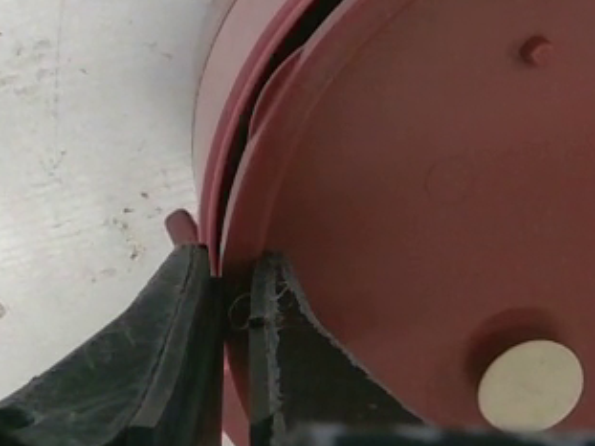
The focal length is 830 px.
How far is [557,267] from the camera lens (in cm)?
16.2

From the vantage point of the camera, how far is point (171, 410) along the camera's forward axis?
79 mm

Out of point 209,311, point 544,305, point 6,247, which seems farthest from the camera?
point 6,247

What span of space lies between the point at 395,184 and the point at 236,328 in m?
0.038

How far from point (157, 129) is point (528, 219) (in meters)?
0.188

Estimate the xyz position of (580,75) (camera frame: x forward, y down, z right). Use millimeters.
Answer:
(147, -26, 50)

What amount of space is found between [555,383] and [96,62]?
20.6 cm

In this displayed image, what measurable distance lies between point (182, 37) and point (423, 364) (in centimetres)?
18.1

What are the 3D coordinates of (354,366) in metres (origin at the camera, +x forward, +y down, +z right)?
(0.092, 0.016, 0.006)

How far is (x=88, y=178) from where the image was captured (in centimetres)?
31.8

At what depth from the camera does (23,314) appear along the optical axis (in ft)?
1.098

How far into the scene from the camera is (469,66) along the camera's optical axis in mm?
143

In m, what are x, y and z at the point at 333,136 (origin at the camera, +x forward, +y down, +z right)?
(0.143, -0.015, 0.006)

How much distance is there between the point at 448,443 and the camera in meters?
0.034

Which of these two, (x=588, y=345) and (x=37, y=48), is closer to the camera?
(x=588, y=345)

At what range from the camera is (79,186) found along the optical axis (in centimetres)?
31.9

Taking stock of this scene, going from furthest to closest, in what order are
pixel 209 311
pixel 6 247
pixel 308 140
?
pixel 6 247 > pixel 308 140 > pixel 209 311

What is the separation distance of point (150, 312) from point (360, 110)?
5.5cm

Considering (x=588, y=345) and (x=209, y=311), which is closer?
(x=209, y=311)

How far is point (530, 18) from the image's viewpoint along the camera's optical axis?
14.1 centimetres

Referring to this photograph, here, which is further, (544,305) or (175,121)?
(175,121)

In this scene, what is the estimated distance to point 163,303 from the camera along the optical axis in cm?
11.2

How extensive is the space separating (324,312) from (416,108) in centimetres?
4.2
